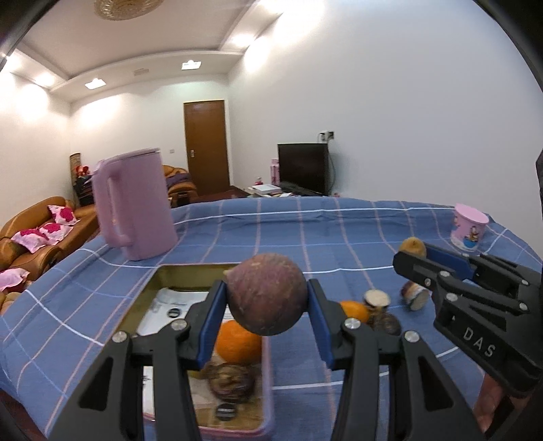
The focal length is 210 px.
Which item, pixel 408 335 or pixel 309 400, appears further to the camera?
pixel 309 400

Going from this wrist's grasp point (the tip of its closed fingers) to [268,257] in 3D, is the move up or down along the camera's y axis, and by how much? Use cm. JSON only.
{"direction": "up", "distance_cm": 2.1}

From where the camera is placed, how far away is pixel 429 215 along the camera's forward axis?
39.7 cm

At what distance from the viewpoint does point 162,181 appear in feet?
1.25

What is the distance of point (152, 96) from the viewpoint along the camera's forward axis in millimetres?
3073

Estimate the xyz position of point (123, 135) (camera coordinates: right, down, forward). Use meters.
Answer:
(-2.818, -1.915, 3.060)

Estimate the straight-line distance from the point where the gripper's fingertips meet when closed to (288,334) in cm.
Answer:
10.8

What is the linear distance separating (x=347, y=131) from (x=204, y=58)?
315.5 cm

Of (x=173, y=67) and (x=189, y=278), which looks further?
(x=173, y=67)

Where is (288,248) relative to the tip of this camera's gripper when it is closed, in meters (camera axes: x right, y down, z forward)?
(0.042, -0.004, 0.249)

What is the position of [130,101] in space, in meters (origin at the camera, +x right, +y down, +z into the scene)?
(-2.712, -2.626, 2.884)

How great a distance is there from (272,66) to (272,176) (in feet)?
4.96

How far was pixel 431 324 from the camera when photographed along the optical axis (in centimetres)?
17.4

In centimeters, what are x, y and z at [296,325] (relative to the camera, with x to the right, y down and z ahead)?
(3.5, 10.5, 21.3)

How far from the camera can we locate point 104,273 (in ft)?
0.99

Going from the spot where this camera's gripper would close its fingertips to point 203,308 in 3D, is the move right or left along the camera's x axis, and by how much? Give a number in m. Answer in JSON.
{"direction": "left", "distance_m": 0.028}

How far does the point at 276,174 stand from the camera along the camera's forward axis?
2378mm

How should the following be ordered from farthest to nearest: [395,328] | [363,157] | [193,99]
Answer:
[193,99] → [363,157] → [395,328]

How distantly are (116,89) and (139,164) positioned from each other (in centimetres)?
456.2

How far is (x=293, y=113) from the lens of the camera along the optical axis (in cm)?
198.6

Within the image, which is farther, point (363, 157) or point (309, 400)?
point (363, 157)

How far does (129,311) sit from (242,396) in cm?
14.3

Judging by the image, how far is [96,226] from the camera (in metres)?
2.18

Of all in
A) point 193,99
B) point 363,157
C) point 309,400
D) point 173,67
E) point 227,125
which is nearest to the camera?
point 309,400

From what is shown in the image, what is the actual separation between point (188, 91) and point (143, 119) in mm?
1092

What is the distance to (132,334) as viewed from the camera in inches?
6.86

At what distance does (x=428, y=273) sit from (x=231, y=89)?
4.55 meters
